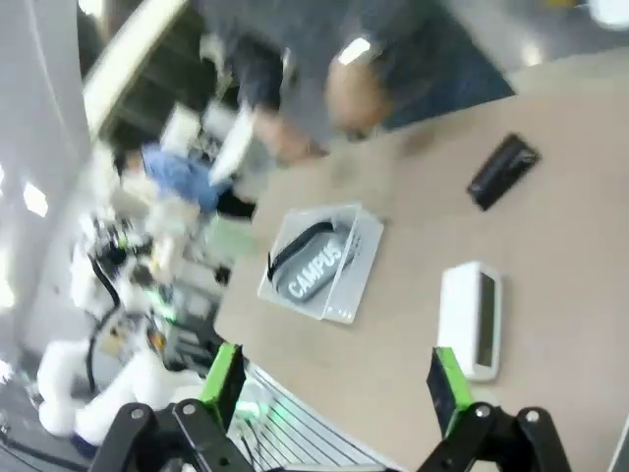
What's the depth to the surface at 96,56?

163.4 inches.

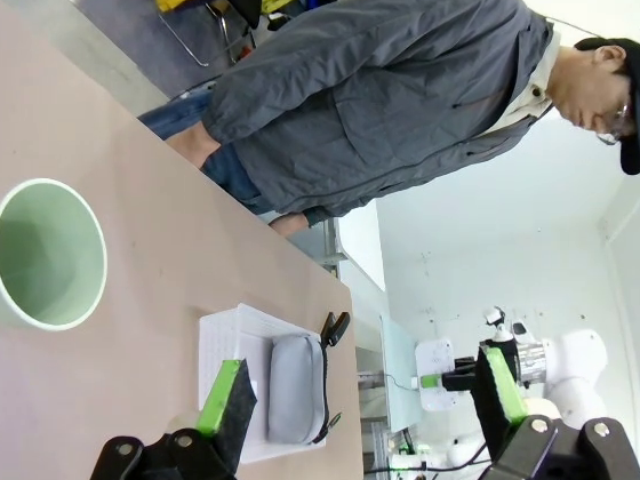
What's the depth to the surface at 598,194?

110.3 inches.

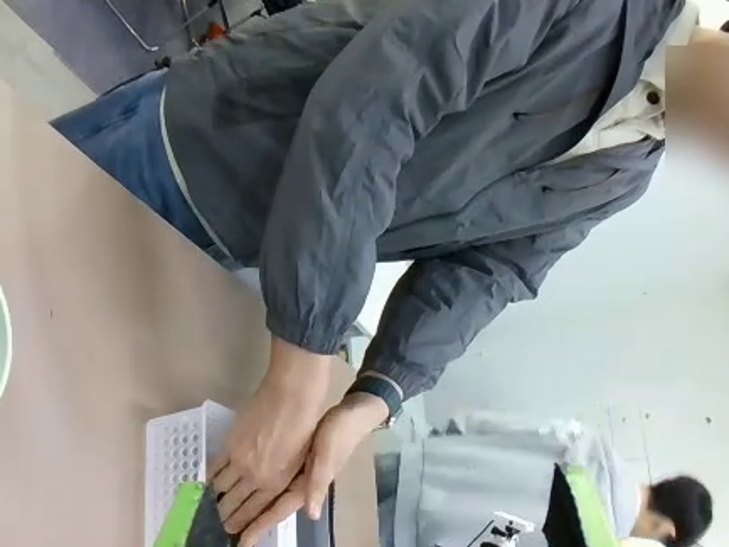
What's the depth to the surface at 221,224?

30.3 inches.

